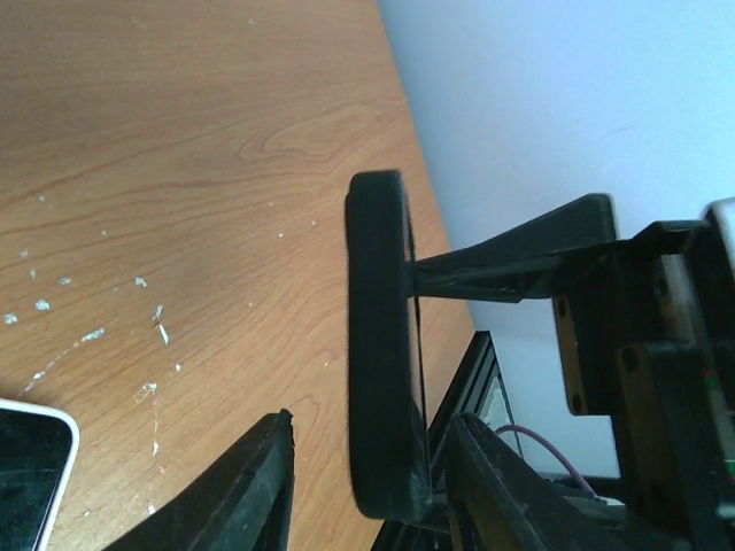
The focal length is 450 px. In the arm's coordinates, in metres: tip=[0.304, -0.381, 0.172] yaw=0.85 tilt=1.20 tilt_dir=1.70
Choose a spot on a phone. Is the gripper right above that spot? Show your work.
Phone: pixel (39, 436)
Where the gripper would land: (36, 438)
Gap right in the image ≈ 0.002 m
Gap up in the image ≈ 0.001 m
Image right, in the arm's axes = (cos(yaw), sin(yaw)) = (cos(0.85), sin(0.85)) = (0.660, 0.751)
Image up, in the arm's axes = (-sin(yaw), cos(yaw)) = (-0.751, 0.660)
Move = gap right * image right + gap up * image up = 0.002 * (0.660, 0.751) + 0.001 * (-0.751, 0.660) = (0.001, 0.002) m
New position = tip + move = (0.304, -0.381) + (0.001, 0.002) = (0.305, -0.379) m
Length of the move = sqrt(0.001^2 + 0.002^2) = 0.002 m
Lined up (within 0.02 m)? 0.002 < 0.02, so yes
